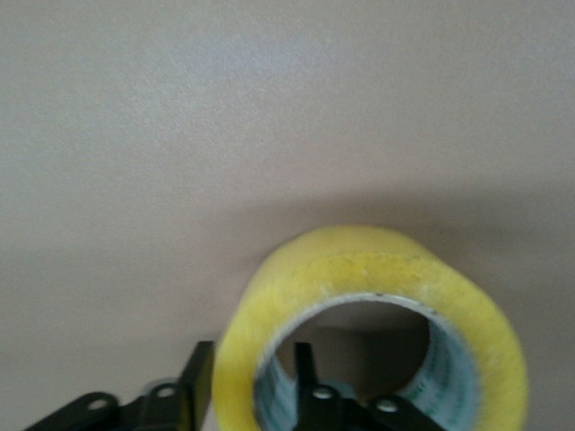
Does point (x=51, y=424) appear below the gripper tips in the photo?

Yes

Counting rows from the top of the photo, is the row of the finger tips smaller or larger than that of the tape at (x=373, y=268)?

Larger

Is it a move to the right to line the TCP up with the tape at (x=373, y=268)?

Yes

